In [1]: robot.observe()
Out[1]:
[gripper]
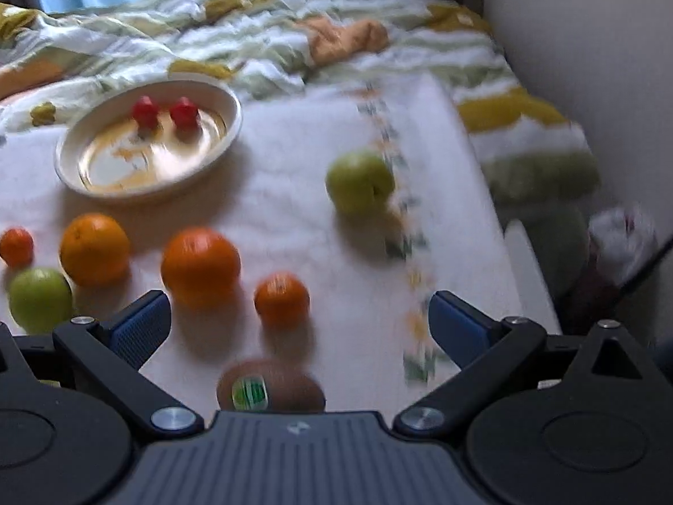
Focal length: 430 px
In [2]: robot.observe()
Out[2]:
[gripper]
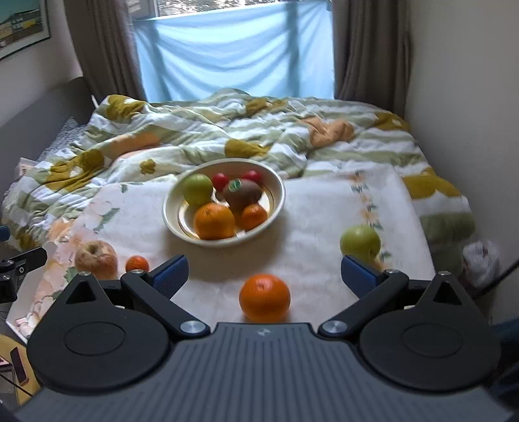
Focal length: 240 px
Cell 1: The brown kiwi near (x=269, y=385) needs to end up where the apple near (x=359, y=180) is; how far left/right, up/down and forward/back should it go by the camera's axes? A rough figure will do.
0.06 metres right / 0.11 metres up / 0.11 metres forward

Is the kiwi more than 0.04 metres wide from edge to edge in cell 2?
yes

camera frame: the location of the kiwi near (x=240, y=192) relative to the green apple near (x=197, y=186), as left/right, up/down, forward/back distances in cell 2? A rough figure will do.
0.07 metres right / 0.01 metres down / 0.01 metres back

